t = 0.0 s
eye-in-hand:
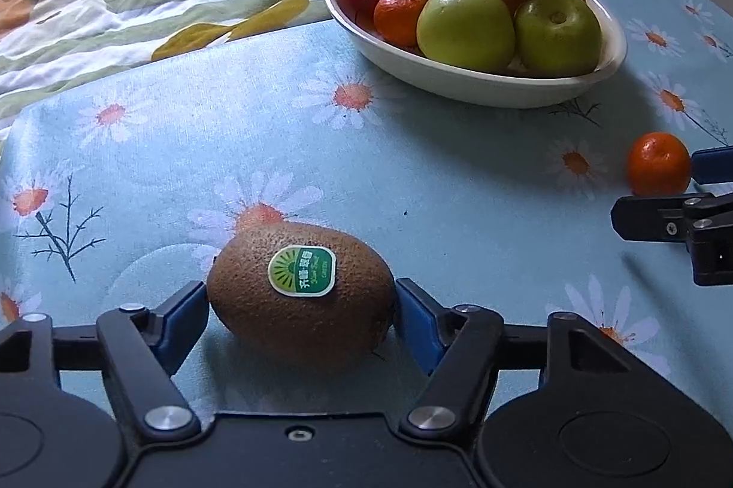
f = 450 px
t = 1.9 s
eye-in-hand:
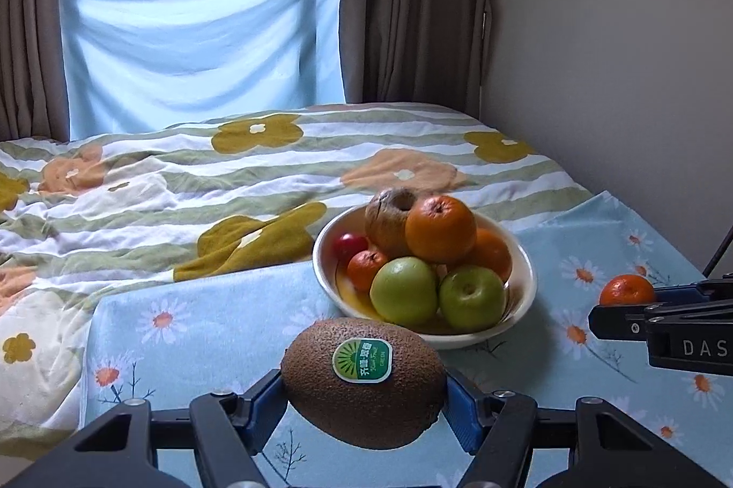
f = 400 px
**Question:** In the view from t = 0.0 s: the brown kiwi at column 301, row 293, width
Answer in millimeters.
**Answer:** Around 58 mm across.

